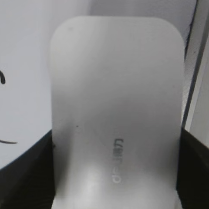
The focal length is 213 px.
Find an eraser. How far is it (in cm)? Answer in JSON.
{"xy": [117, 87], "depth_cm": 10.1}
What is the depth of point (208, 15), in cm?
16.1
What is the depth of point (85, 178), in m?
0.106
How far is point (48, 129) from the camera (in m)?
0.191
